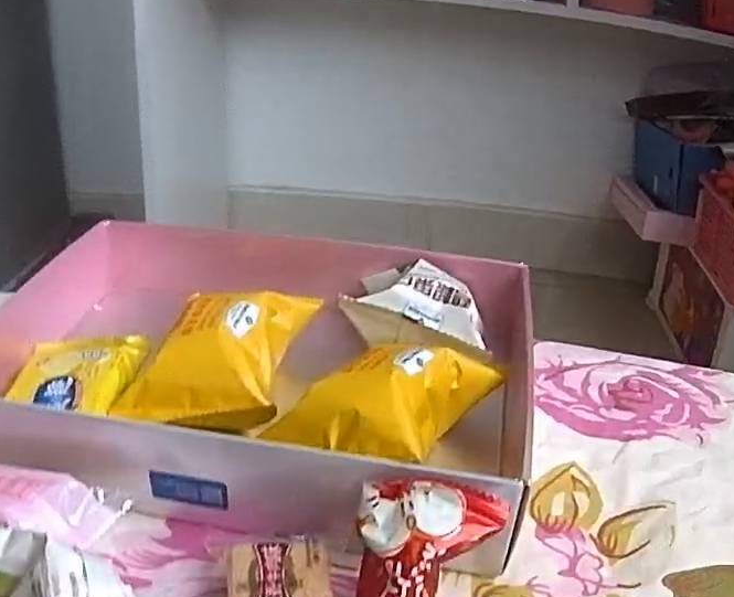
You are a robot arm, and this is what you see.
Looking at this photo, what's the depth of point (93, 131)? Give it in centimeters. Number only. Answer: 125.0
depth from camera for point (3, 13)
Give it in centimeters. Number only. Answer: 98.5
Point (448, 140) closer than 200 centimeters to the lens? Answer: Yes.
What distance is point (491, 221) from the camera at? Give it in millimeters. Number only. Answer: 1347
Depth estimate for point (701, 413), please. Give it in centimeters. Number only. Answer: 42.3
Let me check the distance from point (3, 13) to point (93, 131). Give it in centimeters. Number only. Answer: 29.6
